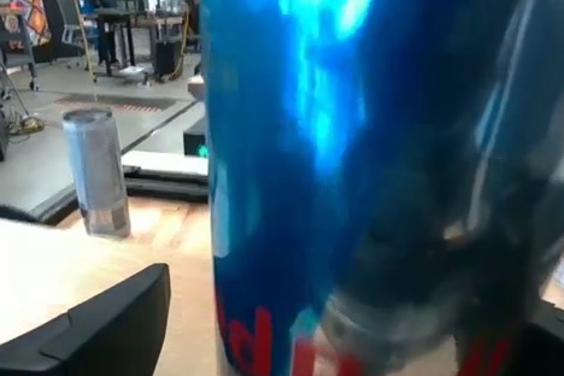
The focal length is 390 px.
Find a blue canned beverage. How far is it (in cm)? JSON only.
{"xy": [418, 113], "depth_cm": 4.6}
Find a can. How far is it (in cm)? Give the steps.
Position in the image: (88, 122)
Edge pixels: (73, 178), (120, 169)
Span in the image = √((120 − 73)² + (178 − 169)²) = 48 px
Real span ≈ 5.5 cm
Depth = focal length × real span ÷ span in the image = 390 × 5.5 ÷ 48 = 44.7 cm
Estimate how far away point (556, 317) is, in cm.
7.1
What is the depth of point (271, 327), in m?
0.065
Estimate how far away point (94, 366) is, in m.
0.068
